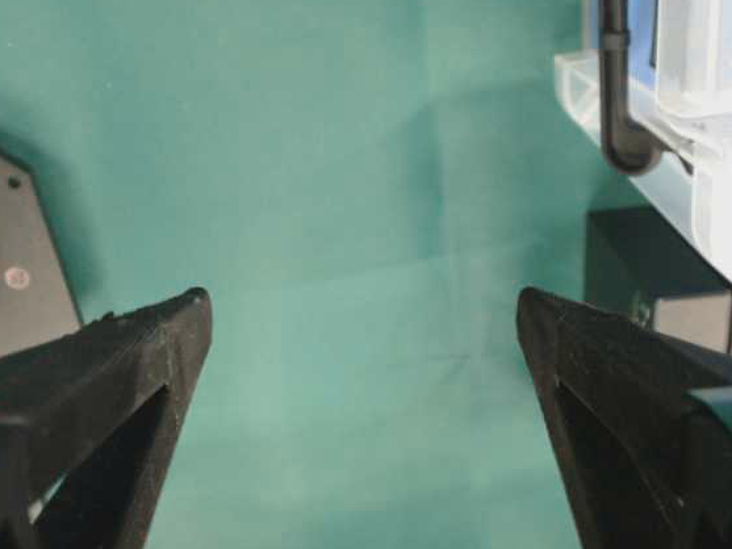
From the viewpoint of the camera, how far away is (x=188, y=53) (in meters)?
0.356

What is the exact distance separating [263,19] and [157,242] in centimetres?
11.6

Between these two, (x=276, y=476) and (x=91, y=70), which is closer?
(x=91, y=70)

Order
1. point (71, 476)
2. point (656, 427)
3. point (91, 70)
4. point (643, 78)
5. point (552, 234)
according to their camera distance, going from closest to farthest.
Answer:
point (656, 427) < point (71, 476) < point (643, 78) < point (91, 70) < point (552, 234)

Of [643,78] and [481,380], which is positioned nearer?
[643,78]

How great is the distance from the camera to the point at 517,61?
1.224 feet

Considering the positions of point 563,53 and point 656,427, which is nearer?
point 656,427

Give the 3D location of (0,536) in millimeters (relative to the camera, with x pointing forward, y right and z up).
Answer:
(88, -39, -28)

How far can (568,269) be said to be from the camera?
427 mm

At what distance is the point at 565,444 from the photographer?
13.8 centimetres

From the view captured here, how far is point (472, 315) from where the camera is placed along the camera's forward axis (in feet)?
1.421

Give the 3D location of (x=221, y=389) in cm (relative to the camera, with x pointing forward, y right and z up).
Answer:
(43.9, -7.6, -6.0)

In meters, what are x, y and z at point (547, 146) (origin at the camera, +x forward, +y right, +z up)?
(0.394, 0.085, 0.060)

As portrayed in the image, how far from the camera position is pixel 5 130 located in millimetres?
363

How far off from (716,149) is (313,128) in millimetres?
193

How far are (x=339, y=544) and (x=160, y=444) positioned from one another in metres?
0.387

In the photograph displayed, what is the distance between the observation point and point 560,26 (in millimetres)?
368

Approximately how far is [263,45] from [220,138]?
0.046 m

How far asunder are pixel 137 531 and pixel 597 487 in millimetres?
72

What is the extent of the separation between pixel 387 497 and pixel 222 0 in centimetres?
28.9

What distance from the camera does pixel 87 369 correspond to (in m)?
0.113

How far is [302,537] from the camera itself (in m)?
0.496

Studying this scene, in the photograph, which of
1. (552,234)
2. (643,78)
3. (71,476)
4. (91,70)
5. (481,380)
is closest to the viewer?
(71,476)
